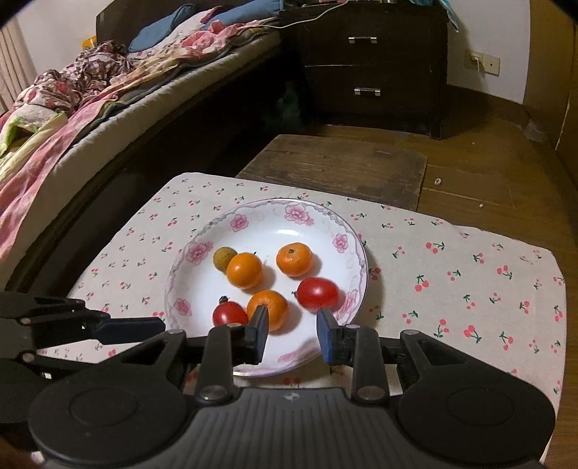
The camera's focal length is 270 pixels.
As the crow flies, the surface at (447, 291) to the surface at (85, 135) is 558 millimetres.
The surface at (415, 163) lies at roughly 366 millimetres from the camera.
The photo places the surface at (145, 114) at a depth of 409 millimetres.
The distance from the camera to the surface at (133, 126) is 395 millimetres.
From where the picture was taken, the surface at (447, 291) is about 218 millimetres away.
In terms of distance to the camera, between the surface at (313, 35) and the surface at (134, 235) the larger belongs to the surface at (313, 35).
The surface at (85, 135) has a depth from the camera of 327 millimetres.
